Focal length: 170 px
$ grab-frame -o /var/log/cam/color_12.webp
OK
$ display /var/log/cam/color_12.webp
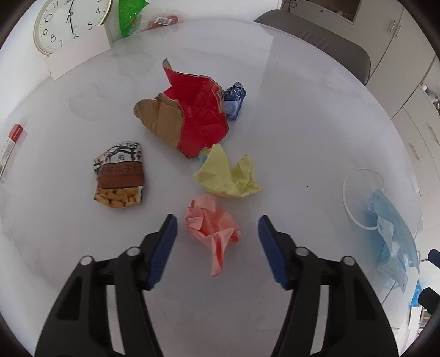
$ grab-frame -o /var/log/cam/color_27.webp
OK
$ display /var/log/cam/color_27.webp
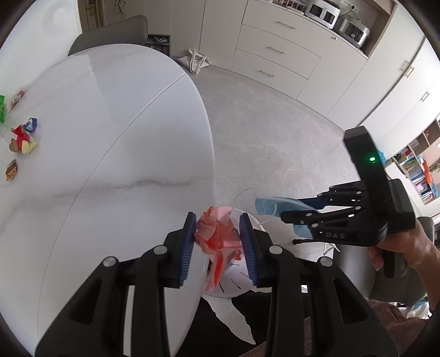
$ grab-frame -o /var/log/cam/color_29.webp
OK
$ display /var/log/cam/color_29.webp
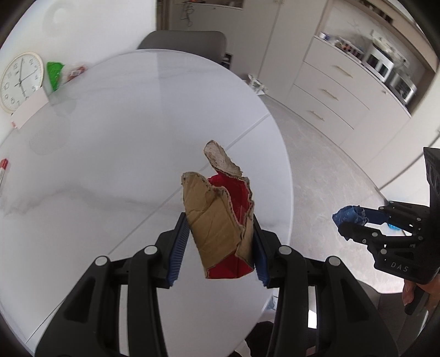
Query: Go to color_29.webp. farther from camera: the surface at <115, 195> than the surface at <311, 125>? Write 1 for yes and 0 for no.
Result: 0
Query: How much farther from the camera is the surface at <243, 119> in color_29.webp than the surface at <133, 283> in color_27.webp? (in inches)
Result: 12.3 in
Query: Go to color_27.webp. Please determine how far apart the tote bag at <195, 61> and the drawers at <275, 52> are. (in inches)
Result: 33.1 in
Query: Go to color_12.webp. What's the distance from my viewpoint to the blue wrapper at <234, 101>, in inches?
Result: 5.6 in
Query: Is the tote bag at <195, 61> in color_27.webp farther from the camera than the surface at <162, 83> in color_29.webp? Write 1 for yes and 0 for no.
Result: 1
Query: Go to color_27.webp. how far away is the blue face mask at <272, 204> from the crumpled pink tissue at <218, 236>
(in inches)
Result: 5.8 in
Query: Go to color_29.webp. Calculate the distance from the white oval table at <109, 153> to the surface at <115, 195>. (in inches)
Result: 3.8 in
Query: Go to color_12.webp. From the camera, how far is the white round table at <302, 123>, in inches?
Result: 7.0 in
